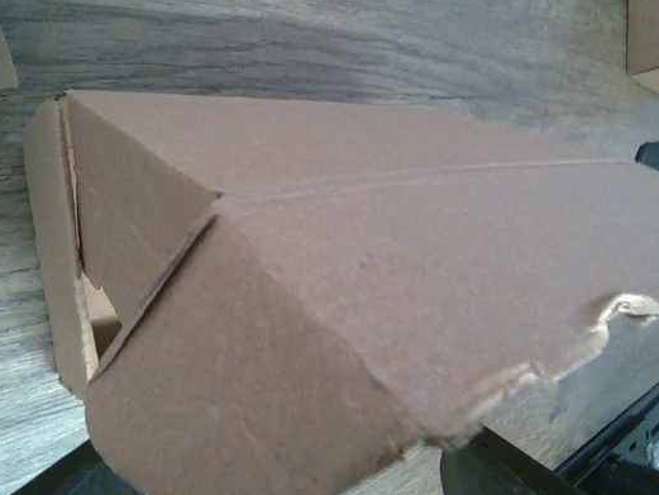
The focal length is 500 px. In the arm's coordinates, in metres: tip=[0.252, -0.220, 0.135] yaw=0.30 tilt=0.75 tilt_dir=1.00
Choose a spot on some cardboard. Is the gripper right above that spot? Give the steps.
Cardboard: pixel (334, 279)
Spot straight below the gripper: (108, 364)
Offset right in the image ≈ -0.013 m, after correcting for the viewing angle (in raw pixels, the point is right of the landing spot)
Offset up in the image ≈ 0.032 m
Image right, in the arm's axes = (cos(yaw), sin(yaw)) = (cos(0.30), sin(0.30)) = (0.955, 0.296)
Image up, in the arm's axes = (-sin(yaw), cos(yaw)) = (-0.296, 0.955)
Move = offset right · image right + offset up · image up = -0.013 · (0.955, 0.296) + 0.032 · (-0.296, 0.955) = (-0.022, 0.027) m
New position = tip + move = (0.252, -0.220) + (-0.022, 0.027) = (0.230, -0.193) m
Distance to move = √((-0.022)² + 0.027²) = 0.035 m
Lined up (within 0.02 m)? 0.035 ≥ 0.02, so no
